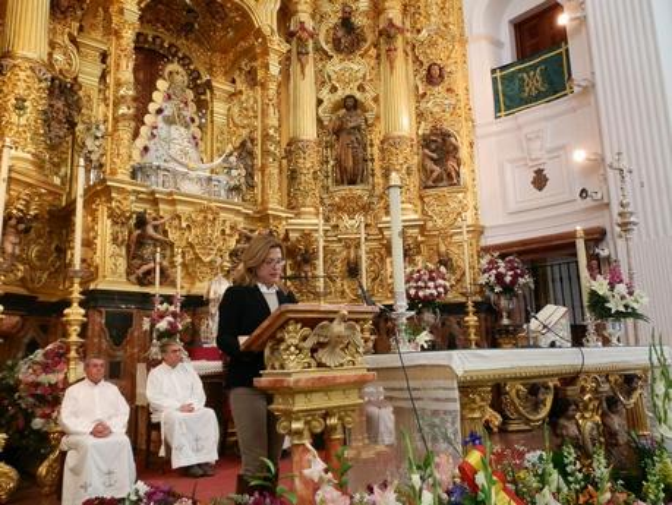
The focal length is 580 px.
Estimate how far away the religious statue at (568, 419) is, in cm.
376.7
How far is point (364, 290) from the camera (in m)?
3.016
